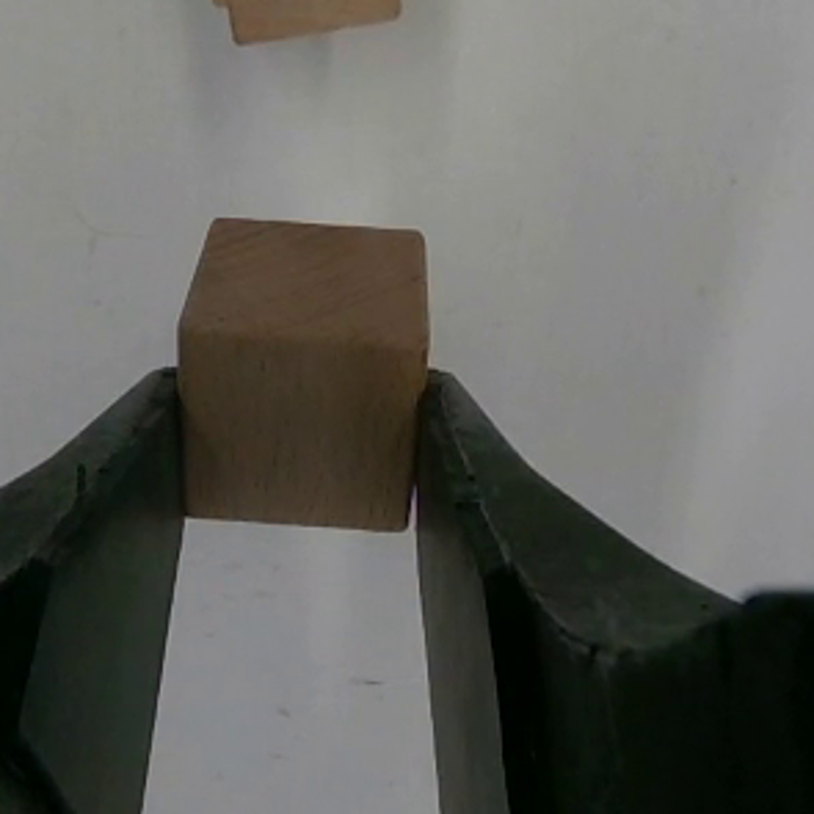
the tan cube @ (302, 338) aperture needed (centimetres) = 3.1
viewer distance to the tan cube @ (302, 338) (centimetres) = 13.6
